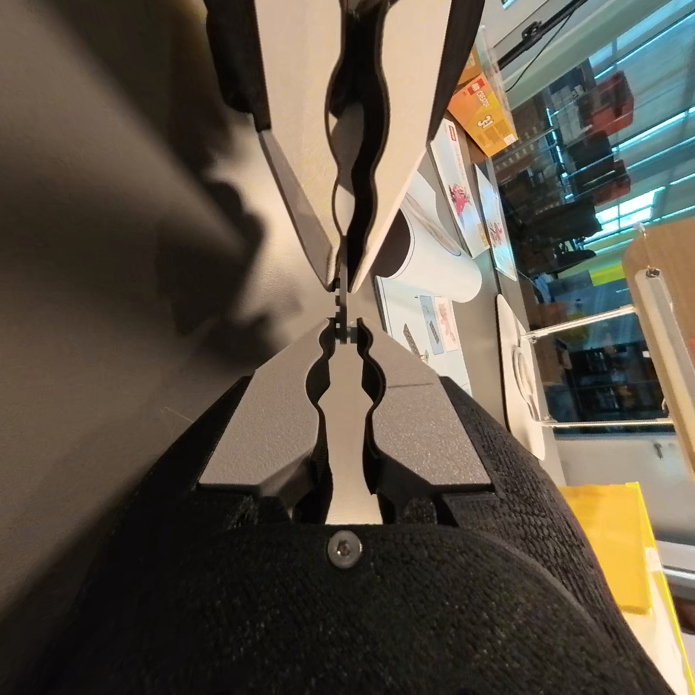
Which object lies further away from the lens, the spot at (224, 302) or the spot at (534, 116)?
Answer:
spot at (534, 116)
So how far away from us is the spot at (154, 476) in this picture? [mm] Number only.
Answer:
66
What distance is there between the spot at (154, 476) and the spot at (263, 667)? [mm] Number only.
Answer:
44
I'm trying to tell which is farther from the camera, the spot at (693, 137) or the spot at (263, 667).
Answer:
spot at (693, 137)
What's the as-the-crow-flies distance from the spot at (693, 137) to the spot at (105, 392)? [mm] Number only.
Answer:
6759
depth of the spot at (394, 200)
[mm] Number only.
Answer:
117
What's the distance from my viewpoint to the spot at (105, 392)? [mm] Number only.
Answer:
92
